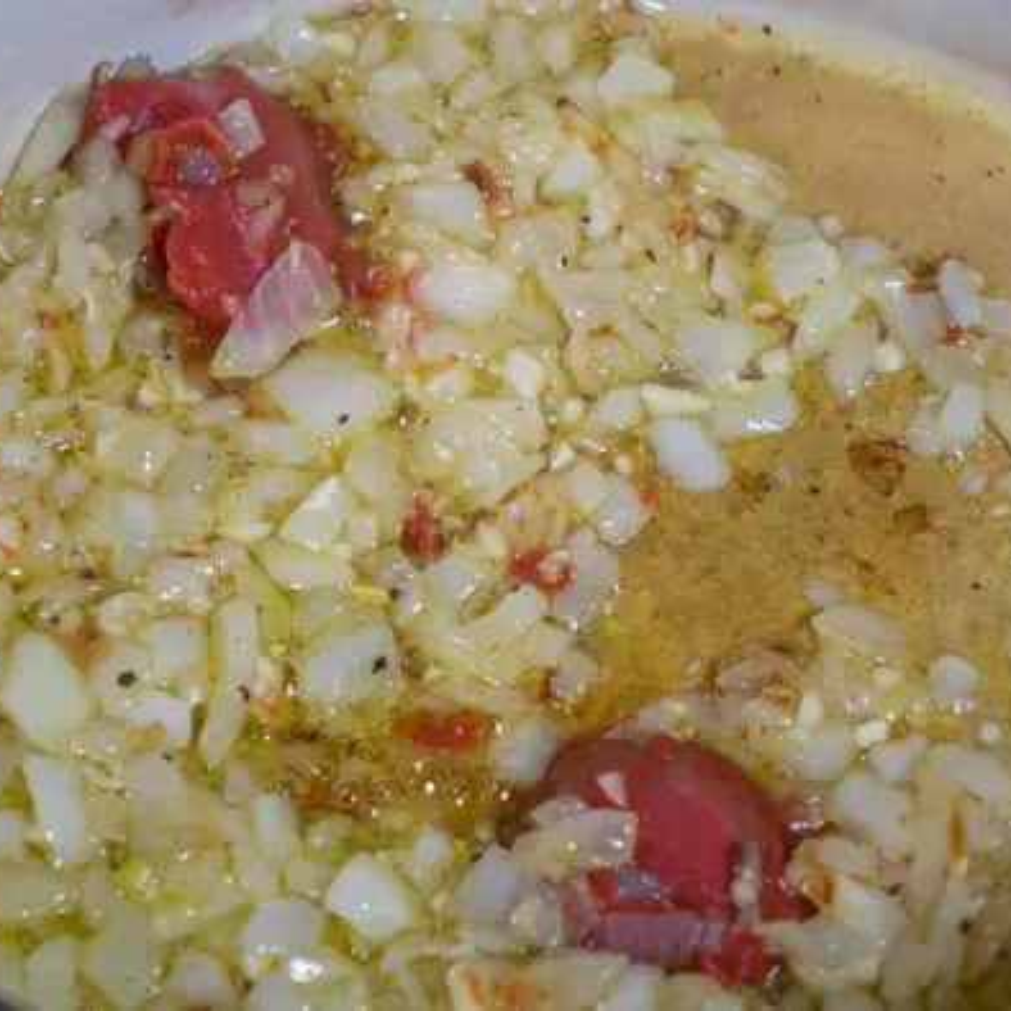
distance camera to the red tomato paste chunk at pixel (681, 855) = 38 cm
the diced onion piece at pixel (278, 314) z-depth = 42 cm
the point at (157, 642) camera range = 40 cm
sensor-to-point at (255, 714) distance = 40 cm
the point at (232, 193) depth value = 42 cm
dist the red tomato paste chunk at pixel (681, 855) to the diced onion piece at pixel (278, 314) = 10 cm
